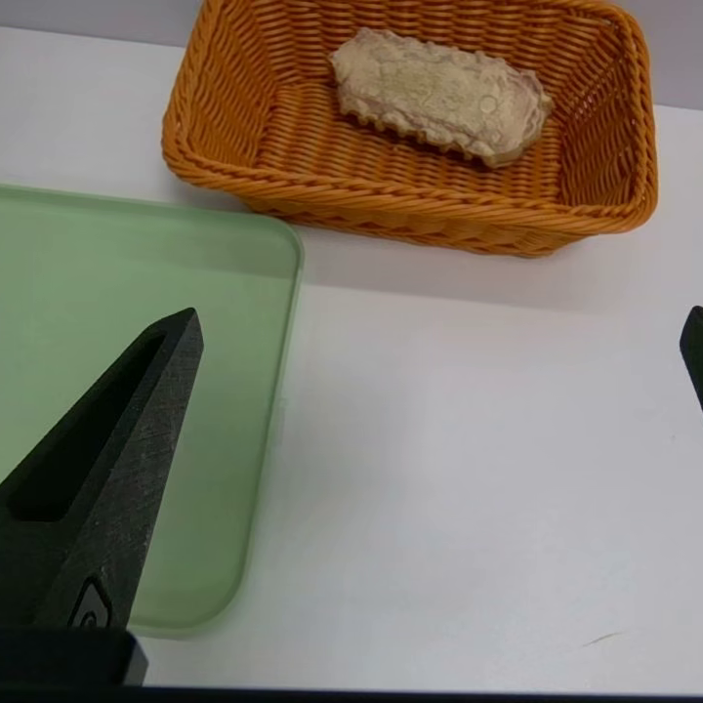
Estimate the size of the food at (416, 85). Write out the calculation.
Physical span ≈ 15.6 cm
Edges: (332, 56), (541, 129)
Apparent span = √((541 - 332)² + (129 - 56)²) = 221 px
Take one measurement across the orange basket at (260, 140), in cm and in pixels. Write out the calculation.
Physical span ≈ 29.9 cm
Edges: (163, 128), (653, 128)
Apparent span = 653 - 163 = 490 px
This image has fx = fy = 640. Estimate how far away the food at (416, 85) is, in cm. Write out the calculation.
Depth = focal length · physical span / apparent span = 640 · 15.6 / 221 = 45.2 cm
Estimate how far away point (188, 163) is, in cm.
36.5
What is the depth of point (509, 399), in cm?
40.5
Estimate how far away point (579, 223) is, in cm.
36.1
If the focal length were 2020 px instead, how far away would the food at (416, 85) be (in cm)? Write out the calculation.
Depth = focal length · physical span / apparent span = 2020 · 15.6 / 221 = 142.6 cm
